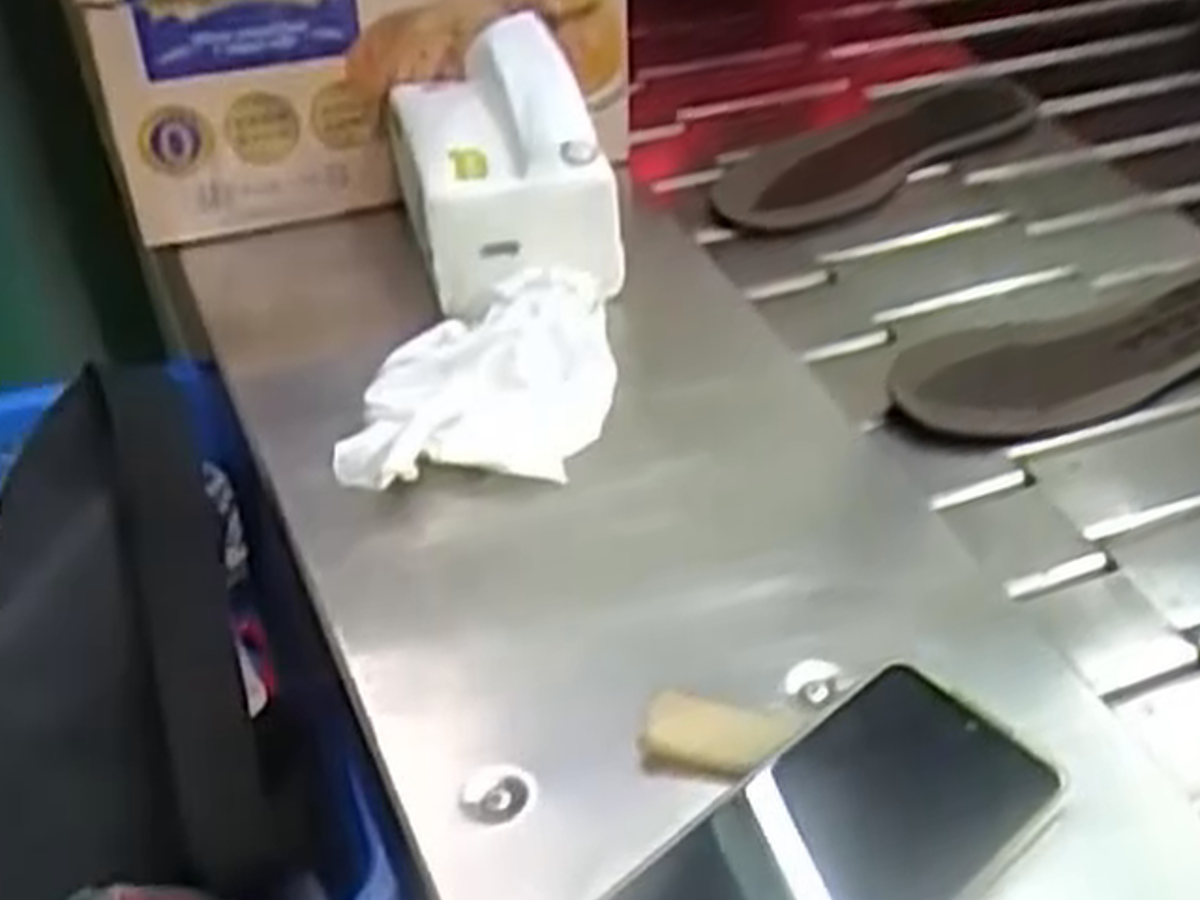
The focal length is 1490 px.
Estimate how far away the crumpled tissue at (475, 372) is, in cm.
64.9
